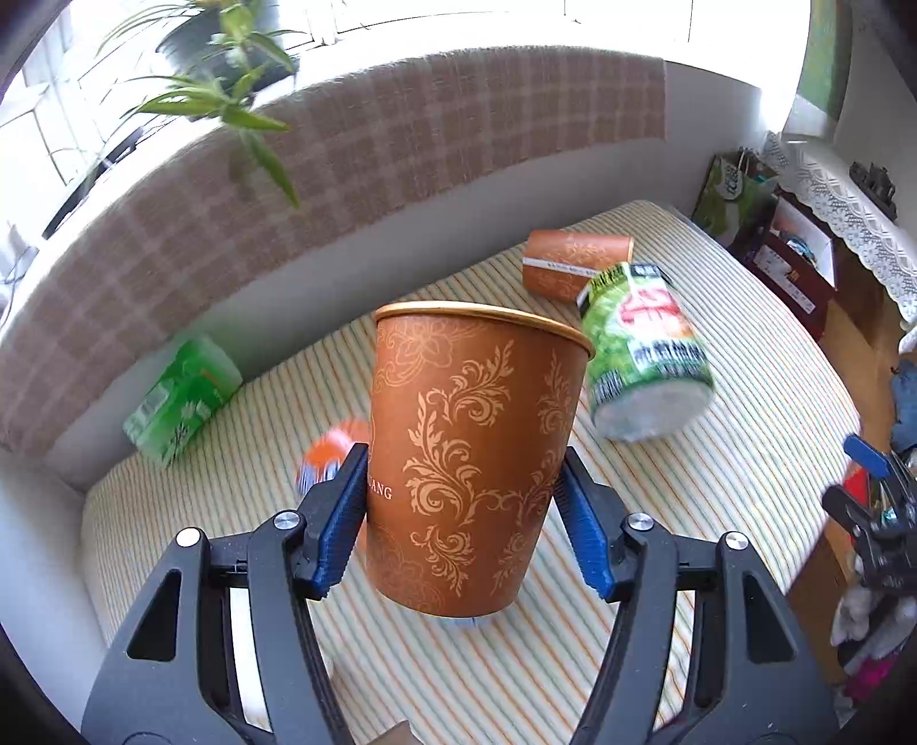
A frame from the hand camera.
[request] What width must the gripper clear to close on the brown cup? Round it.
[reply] Approx. 2 inches.
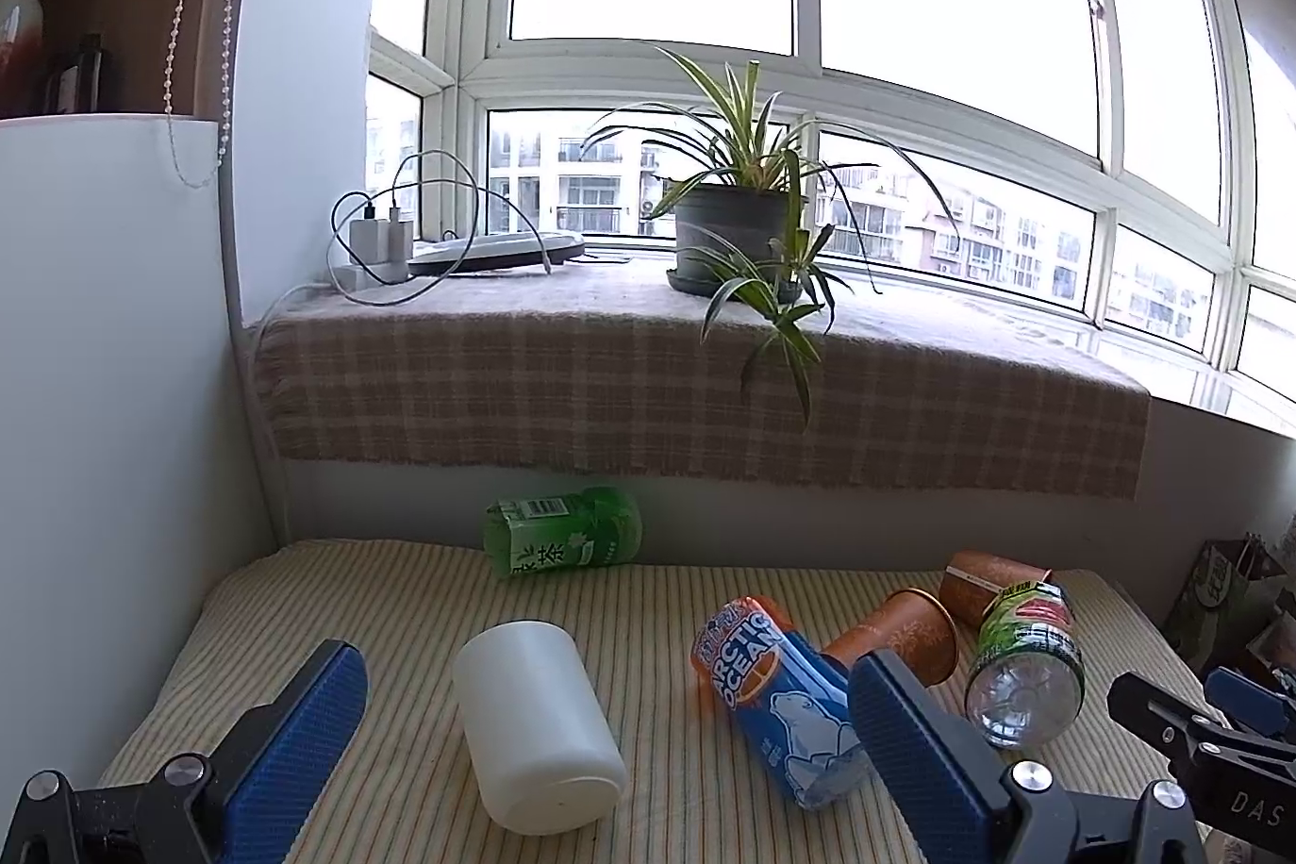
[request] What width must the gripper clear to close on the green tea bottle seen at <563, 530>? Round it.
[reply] Approx. 2 inches.
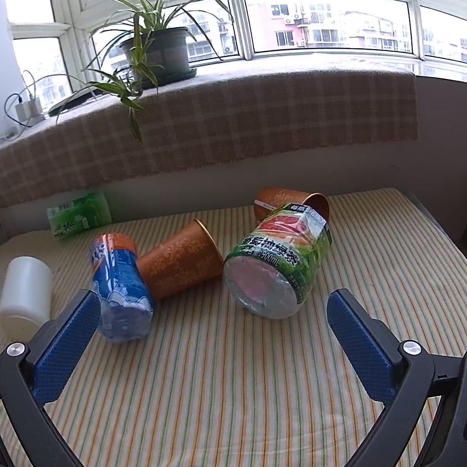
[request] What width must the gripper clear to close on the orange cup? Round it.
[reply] Approx. 2 inches.
